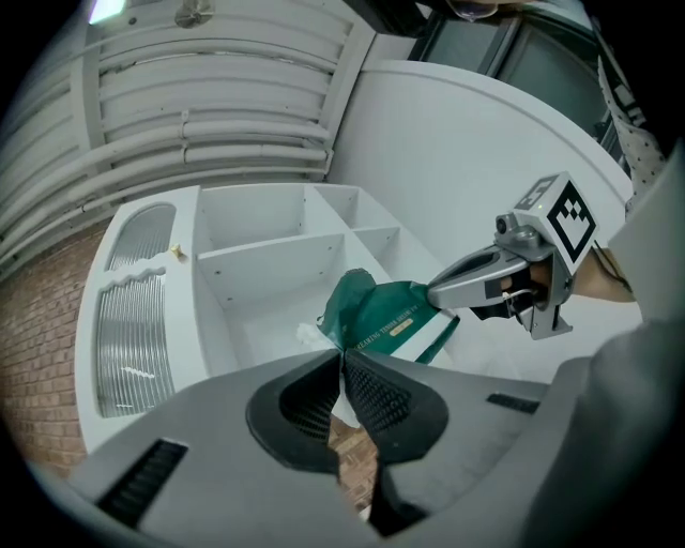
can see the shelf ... Yes
